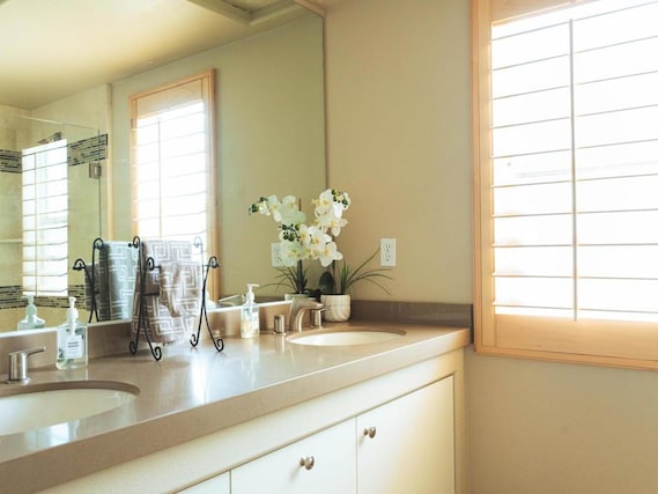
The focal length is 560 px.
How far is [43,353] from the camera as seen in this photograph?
1.40 metres

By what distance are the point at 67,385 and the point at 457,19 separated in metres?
1.84

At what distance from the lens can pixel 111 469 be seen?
885mm

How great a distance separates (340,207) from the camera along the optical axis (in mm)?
2228

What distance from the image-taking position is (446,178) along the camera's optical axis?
217 centimetres

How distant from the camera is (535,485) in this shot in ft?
6.54

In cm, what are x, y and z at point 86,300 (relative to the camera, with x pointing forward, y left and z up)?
(153, 67, -15)

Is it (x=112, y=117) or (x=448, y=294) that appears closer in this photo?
(x=112, y=117)

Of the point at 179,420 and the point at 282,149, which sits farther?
the point at 282,149

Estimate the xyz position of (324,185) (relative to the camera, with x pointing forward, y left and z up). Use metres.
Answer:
(2.50, 0.02, 0.27)

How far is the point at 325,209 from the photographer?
2.24 meters

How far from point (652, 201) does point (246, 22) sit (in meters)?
1.56

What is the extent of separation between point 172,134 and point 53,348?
0.80 m

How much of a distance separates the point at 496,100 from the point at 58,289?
1593 millimetres

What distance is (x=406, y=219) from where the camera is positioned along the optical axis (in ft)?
7.45

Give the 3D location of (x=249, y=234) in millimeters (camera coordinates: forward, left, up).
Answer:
(2124, 305, 49)

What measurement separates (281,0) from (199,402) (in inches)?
71.7

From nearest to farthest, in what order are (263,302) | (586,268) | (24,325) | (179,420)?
(179,420), (24,325), (586,268), (263,302)

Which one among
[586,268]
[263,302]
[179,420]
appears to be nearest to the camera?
[179,420]

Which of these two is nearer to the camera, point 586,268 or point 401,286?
point 586,268

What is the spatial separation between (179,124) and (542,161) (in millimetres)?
1257

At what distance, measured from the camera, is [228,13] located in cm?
207

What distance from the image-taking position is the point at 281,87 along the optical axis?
232 centimetres
